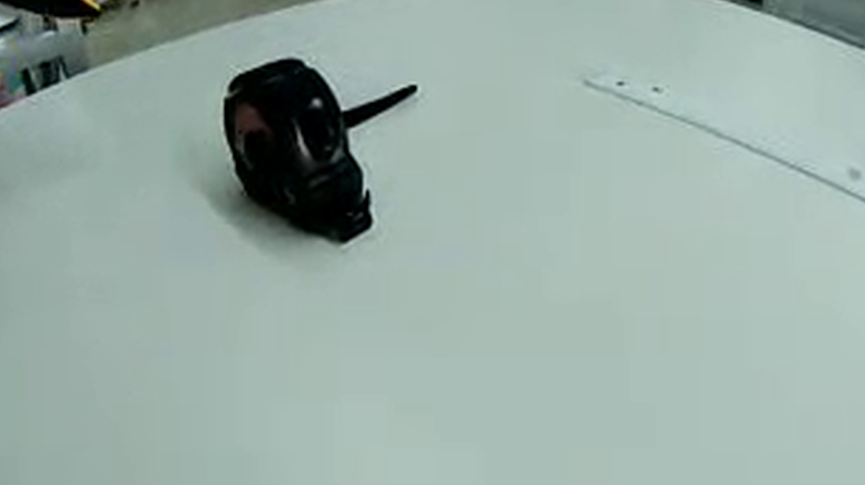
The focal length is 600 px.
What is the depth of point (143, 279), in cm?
29.0
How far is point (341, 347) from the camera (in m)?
0.27
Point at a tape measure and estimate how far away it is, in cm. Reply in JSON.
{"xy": [299, 148], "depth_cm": 30.4}
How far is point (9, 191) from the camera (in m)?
0.36
